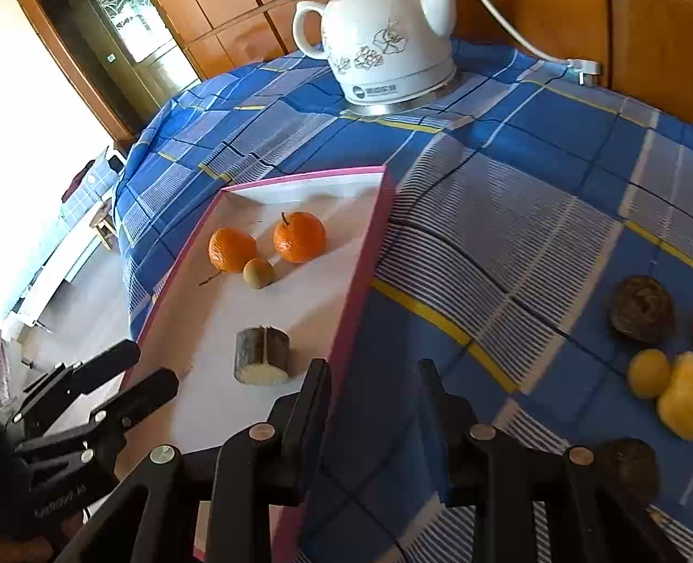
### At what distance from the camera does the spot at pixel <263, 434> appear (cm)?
~7.5 cm

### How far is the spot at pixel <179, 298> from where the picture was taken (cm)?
~29.2 cm

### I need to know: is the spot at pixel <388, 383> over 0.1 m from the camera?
yes

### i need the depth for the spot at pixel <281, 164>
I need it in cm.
~37.2 cm

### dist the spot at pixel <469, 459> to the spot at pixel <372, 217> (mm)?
~178 mm

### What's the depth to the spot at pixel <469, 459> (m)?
~0.069 m

